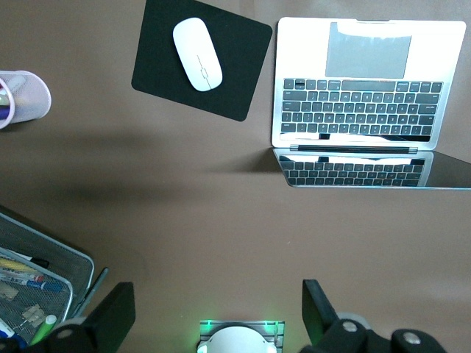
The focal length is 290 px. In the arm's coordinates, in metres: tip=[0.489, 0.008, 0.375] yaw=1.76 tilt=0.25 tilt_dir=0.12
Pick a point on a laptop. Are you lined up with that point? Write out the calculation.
Laptop: pixel (362, 86)
Where the gripper would land: (235, 144)
Error right in the picture ~ 0.218 m
Error up in the picture ~ 0.099 m
Picture right, in the arm's axes = (cos(yaw), sin(yaw)) = (cos(1.76), sin(1.76)) = (-0.188, 0.982)
Picture up, in the arm's axes = (-sin(yaw), cos(yaw)) = (-0.982, -0.188)
Move = error right * picture right + error up * picture up = 0.218 * (-0.188, 0.982) + 0.099 * (-0.982, -0.188) = (-0.138, 0.195) m
Goal = tip + move = (0.489, 0.008) + (-0.138, 0.195) = (0.351, 0.203) m
Distance to move = sqrt((-0.138)**2 + 0.195**2) = 0.239 m
Lined up (within 0.02 m)? 0.239 >= 0.02, so no
